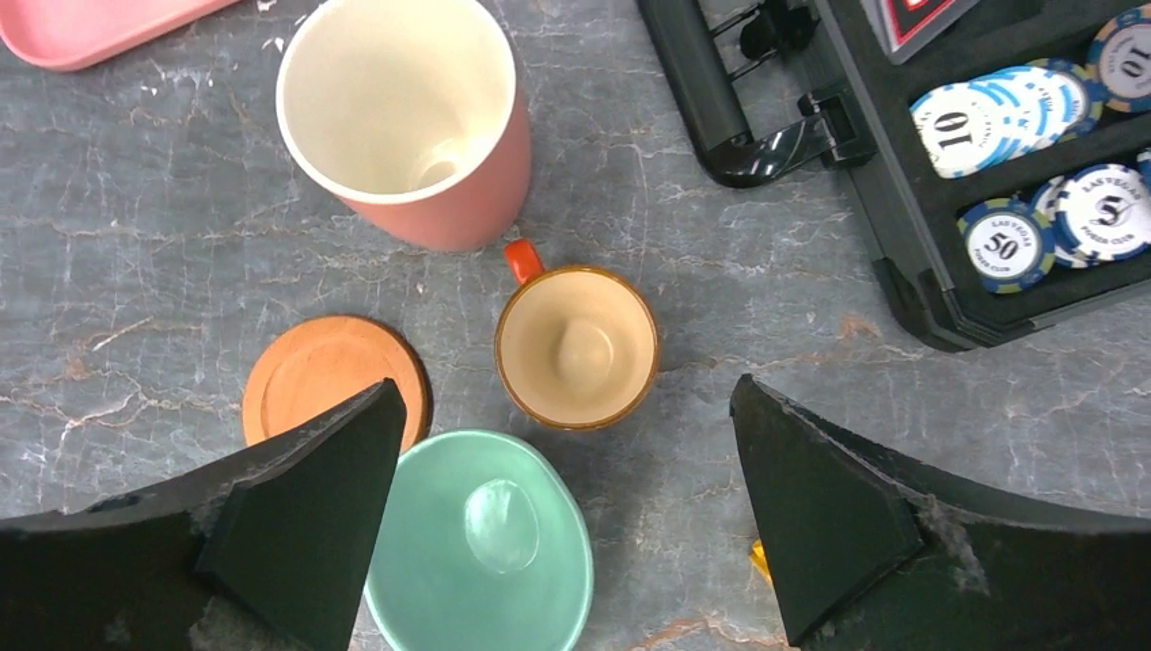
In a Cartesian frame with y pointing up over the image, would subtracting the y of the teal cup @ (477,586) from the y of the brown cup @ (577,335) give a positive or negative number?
positive
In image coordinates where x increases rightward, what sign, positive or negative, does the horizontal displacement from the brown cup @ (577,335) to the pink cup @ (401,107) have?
negative
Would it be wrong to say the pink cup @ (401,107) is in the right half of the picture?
yes
